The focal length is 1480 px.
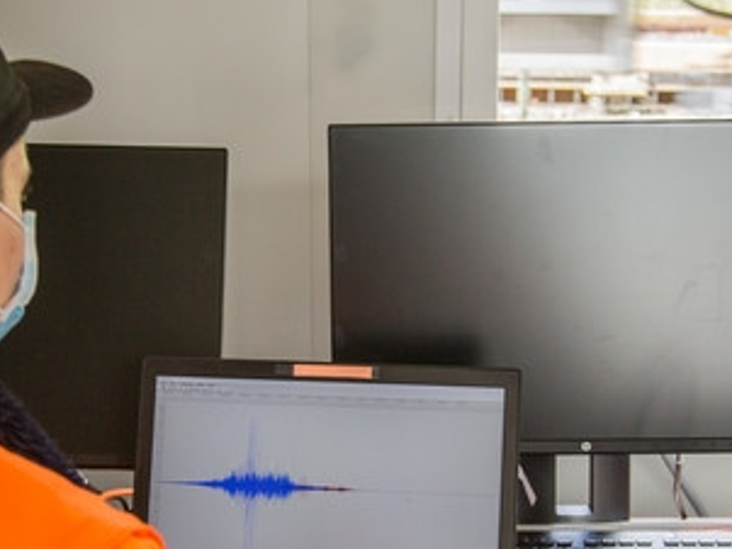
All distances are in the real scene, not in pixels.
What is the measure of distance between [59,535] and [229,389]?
70cm

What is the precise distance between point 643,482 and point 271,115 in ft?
2.48

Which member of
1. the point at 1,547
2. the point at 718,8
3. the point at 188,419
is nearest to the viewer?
the point at 1,547

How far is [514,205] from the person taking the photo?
1746mm

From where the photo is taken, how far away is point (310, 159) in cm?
209

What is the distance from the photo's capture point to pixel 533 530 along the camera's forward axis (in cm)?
181

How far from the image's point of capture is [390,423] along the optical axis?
1554mm

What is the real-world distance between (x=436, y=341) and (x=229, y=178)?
48cm

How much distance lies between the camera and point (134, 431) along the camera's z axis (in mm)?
1837

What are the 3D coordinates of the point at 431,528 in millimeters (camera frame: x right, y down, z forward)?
(68, 264, 1528)

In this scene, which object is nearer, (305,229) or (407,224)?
(407,224)

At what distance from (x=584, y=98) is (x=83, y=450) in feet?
3.58

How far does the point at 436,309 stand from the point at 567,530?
0.33 m

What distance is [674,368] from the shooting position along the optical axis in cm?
176

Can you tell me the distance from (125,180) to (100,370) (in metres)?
0.24

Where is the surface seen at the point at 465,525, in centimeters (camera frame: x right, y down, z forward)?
(10, 26, 152)

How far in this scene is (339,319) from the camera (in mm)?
1768

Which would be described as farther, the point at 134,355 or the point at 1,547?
the point at 134,355

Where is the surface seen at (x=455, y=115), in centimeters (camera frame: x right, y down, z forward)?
(13, -22, 209)

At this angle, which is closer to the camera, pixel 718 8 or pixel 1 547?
pixel 1 547

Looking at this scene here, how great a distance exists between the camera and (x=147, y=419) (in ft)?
5.22

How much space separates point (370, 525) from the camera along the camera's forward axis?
5.04ft

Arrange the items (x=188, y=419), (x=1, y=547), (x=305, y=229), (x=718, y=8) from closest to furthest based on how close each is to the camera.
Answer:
(x=1, y=547) → (x=188, y=419) → (x=305, y=229) → (x=718, y=8)
